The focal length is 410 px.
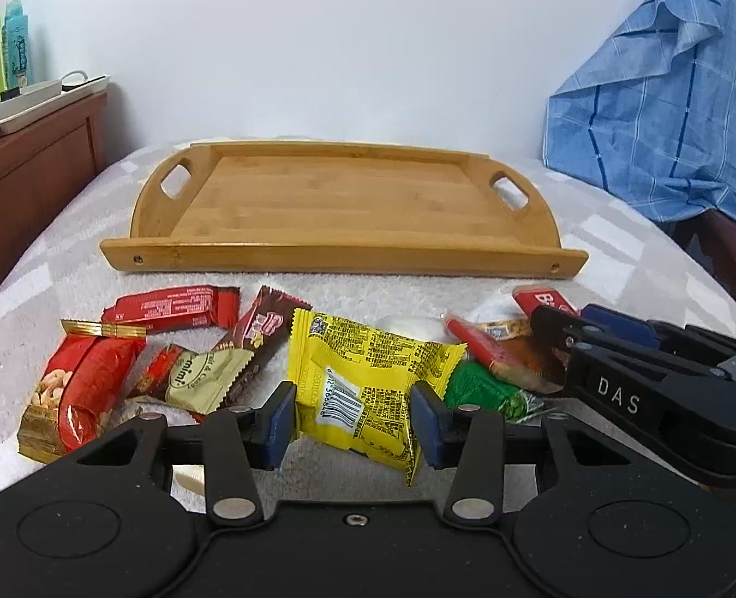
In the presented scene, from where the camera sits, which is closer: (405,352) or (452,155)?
(405,352)

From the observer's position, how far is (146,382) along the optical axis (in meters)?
0.18

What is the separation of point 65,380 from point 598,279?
0.41 meters

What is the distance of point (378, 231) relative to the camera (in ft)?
1.10

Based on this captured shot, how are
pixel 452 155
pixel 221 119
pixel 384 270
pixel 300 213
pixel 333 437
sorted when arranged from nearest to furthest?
pixel 333 437 < pixel 384 270 < pixel 300 213 < pixel 452 155 < pixel 221 119

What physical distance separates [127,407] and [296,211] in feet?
0.74

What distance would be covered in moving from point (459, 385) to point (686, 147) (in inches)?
30.79

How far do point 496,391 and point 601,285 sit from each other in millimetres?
208

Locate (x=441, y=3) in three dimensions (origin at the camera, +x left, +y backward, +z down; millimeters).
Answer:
(-129, -554, -504)

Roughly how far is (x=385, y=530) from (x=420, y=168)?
0.46 meters

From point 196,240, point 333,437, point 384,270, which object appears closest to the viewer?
point 333,437

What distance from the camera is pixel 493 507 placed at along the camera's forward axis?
61mm

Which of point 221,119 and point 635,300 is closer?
point 635,300

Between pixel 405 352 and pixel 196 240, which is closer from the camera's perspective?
pixel 405 352

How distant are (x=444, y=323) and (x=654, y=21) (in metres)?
0.80

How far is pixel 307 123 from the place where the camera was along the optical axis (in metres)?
0.67

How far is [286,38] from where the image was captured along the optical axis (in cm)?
56.7

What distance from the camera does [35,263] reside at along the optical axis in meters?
0.30

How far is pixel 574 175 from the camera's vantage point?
0.64 metres

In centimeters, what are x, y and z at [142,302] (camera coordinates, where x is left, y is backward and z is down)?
(14.4, -23.3, 0.3)

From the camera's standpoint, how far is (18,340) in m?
0.22

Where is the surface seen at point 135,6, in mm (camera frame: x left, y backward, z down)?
(393, -473, -498)

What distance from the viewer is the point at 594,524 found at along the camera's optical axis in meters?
0.05
